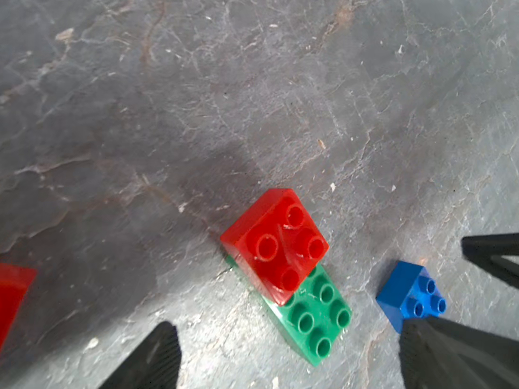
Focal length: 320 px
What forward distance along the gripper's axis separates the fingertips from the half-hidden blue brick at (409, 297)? 7.4 centimetres.
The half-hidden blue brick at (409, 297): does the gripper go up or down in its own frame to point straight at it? Down.
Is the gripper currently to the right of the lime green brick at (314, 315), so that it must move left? No.
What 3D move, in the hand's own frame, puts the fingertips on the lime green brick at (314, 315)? 1.3 centimetres to the right / 4.3 centimetres down / 4.3 centimetres forward.
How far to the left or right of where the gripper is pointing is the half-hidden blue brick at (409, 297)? 7.4 centimetres to the right.
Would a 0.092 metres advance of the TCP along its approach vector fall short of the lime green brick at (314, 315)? No.
